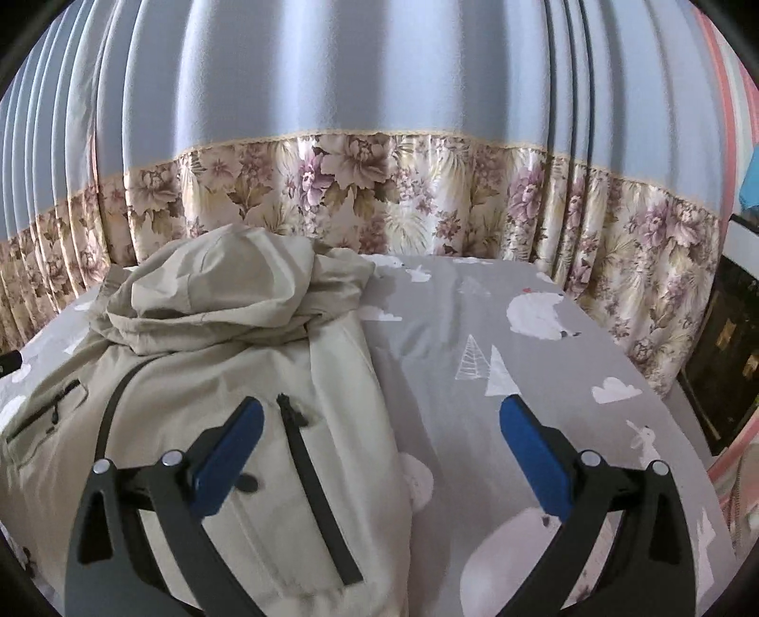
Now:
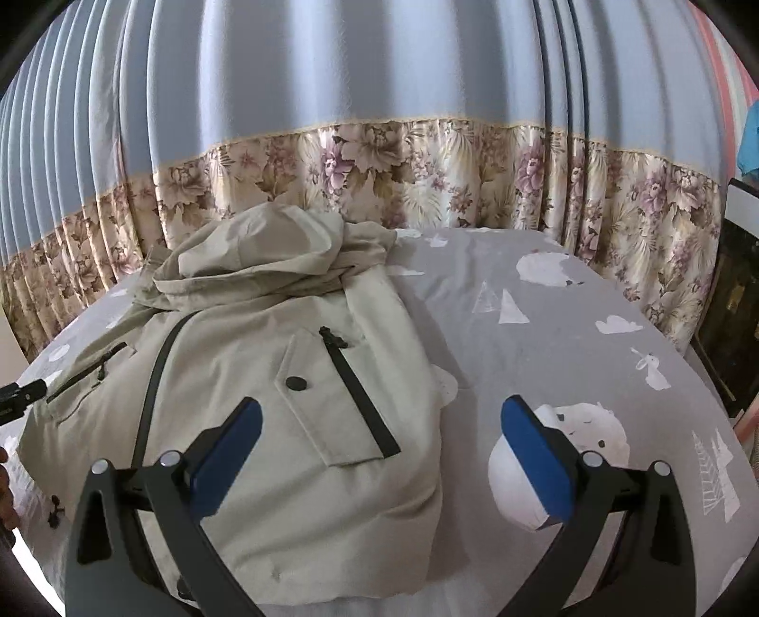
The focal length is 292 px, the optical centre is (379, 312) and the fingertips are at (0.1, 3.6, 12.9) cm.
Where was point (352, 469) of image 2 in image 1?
[308, 600]
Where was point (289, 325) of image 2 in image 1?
[242, 391]
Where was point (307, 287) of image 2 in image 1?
[268, 336]
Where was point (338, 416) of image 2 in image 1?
[292, 529]
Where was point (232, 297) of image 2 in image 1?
[184, 344]
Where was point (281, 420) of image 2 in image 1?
[229, 533]
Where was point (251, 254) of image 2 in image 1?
[202, 296]
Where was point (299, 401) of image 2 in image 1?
[247, 507]
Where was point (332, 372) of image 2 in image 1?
[287, 461]
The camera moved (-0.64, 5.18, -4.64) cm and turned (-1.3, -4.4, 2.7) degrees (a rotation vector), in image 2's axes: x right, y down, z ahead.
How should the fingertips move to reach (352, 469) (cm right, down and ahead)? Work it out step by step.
Match in image 1: (308, 600)
Lens distortion: too large to triangulate
Depth: about 13.8 cm
Right of the camera: about -1.4 cm
Down from the camera: about 8.3 cm
From the fingertips = (right, down, depth) - fingertips = (-1.4, 8.3, 13.8) - (0.1, 3.6, 12.9) = (-1.5, 4.7, 0.9) cm
Between the fingers? no
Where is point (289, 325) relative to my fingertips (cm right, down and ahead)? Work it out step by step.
Match in image 1: (242, 391)
Lens distortion: too large to triangulate
Depth: about 26.4 cm
Right of the camera: about -8.4 cm
Down from the camera: about 1.2 cm
From the fingertips = (right, down, depth) - fingertips = (-8.4, 1.2, 26.4) - (0.1, 3.6, 12.9) = (-8.5, -2.4, 13.5) cm
Between the fingers? no
